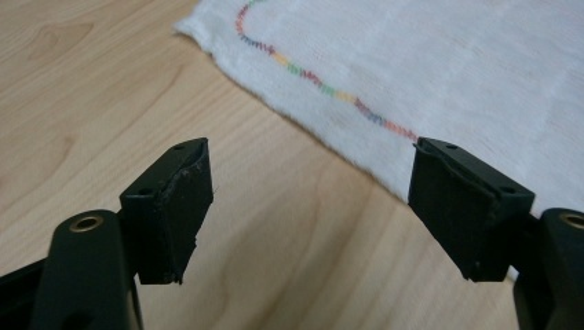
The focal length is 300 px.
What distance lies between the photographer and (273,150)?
14.2cm

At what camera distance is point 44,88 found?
0.152 meters

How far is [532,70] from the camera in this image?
169 mm

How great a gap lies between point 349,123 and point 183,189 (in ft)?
0.312

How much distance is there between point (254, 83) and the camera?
0.158 metres

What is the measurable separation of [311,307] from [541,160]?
0.433 feet

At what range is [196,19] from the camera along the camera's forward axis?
17.7cm

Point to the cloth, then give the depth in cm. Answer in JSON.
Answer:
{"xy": [426, 62], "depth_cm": 16.9}

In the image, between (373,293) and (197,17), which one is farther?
(197,17)

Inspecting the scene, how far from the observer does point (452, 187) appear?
0.267 ft

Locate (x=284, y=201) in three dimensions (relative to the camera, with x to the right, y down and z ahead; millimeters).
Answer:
(-3, 16, 131)

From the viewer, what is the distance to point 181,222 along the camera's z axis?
77 mm

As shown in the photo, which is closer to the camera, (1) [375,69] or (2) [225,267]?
(2) [225,267]

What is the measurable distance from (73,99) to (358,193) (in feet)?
0.486

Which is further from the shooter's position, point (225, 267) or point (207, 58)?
point (207, 58)

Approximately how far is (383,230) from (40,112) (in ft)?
0.566

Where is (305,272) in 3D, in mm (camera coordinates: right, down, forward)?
(5, 43, 119)

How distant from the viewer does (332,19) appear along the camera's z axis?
0.595 ft
